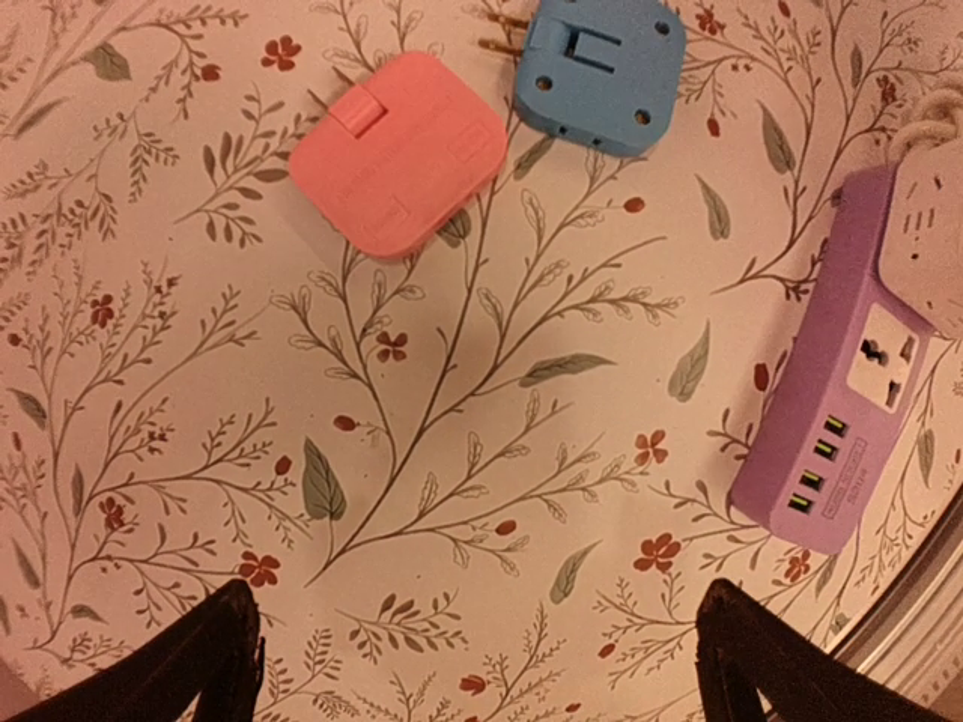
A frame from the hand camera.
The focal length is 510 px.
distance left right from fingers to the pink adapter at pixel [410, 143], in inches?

Looks like 0.9 in to the left.

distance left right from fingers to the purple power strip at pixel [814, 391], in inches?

Looks like 4.8 in to the right.

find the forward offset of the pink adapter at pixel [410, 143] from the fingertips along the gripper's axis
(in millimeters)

The pink adapter at pixel [410, 143] is 109 mm ahead.

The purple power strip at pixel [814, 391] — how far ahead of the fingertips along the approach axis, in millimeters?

Estimated 76 mm.

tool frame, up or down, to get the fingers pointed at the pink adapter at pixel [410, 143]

To aim directly at the pink adapter at pixel [410, 143], the end effector must shift, in its own frame, up.

